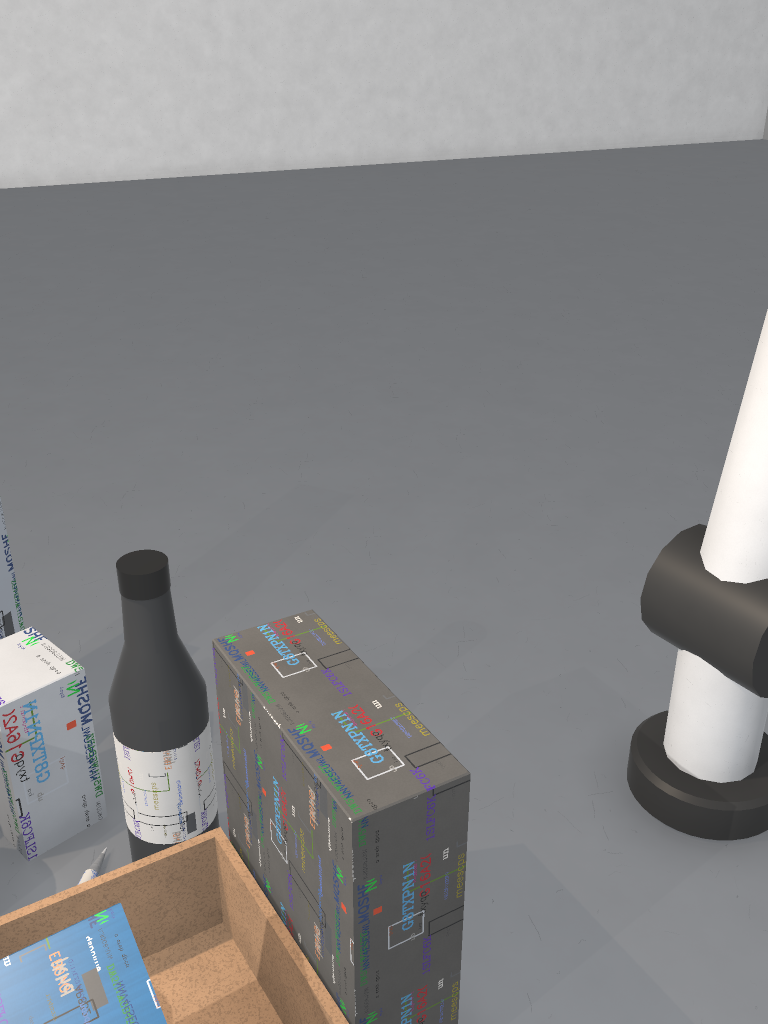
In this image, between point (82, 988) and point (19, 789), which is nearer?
point (82, 988)

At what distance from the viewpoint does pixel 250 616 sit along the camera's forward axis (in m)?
0.978

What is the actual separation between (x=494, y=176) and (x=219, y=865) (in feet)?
9.524

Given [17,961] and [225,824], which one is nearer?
[17,961]

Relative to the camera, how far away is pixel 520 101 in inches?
139.15

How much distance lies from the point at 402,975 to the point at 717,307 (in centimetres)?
164.3

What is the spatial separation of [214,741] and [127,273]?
1529 millimetres

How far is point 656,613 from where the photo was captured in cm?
70.3

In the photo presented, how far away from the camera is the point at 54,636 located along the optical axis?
3.110 feet

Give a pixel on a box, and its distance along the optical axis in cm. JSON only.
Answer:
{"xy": [345, 819], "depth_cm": 45.6}

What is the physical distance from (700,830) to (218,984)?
1.111 feet

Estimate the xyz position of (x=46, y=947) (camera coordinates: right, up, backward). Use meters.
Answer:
(-0.150, -0.194, -0.462)

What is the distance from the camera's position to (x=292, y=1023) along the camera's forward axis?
57.5 centimetres

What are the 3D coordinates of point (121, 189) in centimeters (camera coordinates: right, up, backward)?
(-75.9, 93.3, -300.0)

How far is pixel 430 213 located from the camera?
2.693 m

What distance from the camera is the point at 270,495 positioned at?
1.210m

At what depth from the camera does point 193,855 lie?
620 mm

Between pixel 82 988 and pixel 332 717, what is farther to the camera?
pixel 332 717
